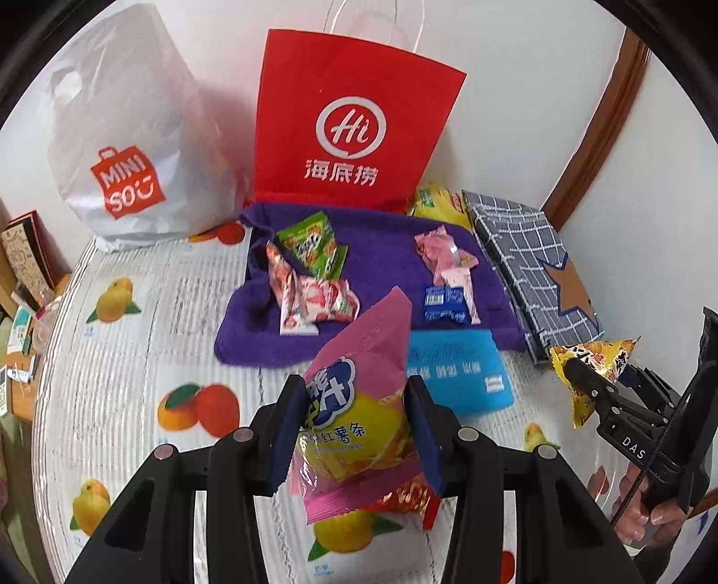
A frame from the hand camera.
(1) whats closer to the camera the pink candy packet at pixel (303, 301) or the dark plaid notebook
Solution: the pink candy packet
